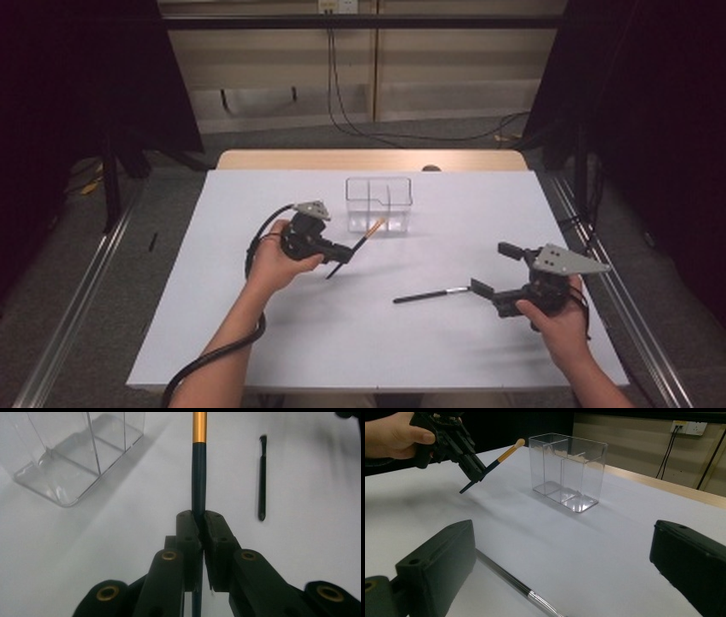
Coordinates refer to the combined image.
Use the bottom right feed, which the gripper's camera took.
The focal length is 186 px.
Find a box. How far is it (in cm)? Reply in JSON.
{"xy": [569, 470], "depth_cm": 27.6}
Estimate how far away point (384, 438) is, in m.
0.272
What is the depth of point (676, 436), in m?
1.163
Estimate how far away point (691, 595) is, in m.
0.068
